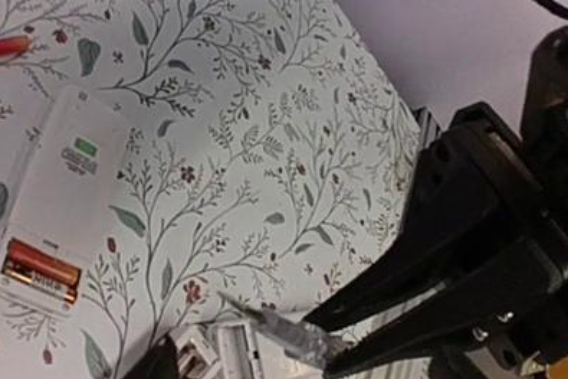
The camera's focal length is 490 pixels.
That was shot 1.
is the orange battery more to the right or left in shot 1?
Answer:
left
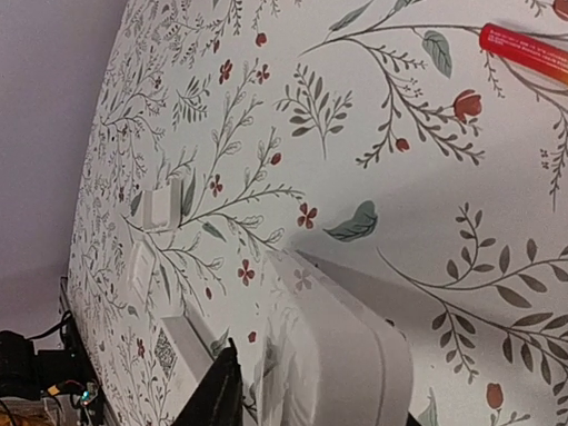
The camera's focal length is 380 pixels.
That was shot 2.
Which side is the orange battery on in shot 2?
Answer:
right
